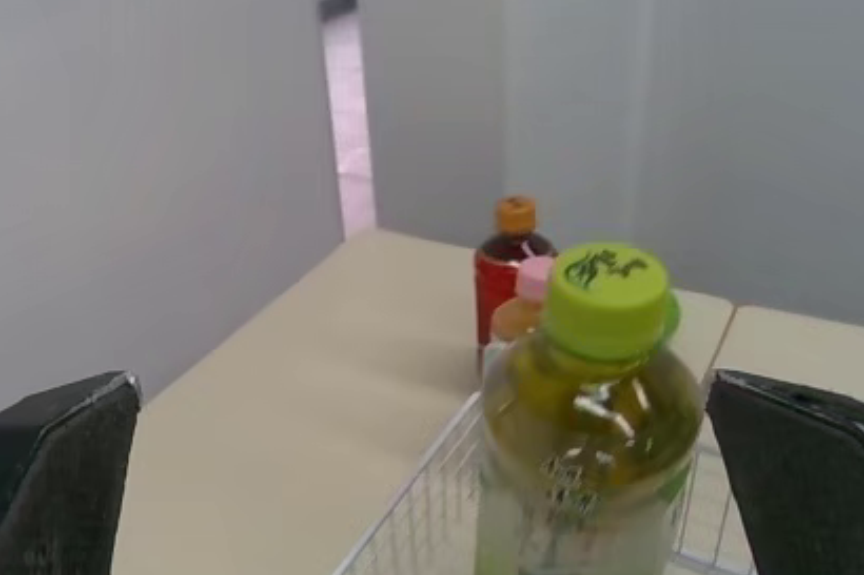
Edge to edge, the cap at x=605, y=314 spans 0.03 metres.
